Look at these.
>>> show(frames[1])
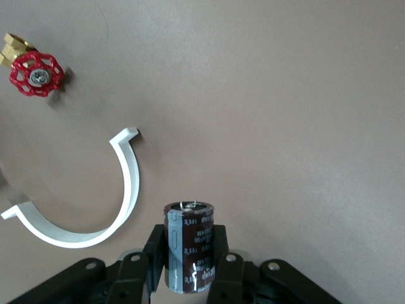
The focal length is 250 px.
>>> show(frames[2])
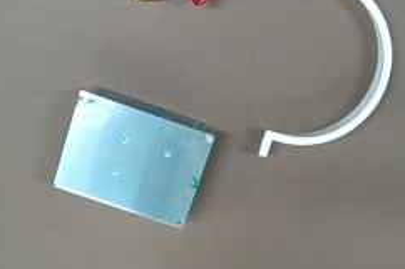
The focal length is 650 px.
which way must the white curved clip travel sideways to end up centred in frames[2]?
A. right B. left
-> B
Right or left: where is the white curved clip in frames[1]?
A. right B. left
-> B
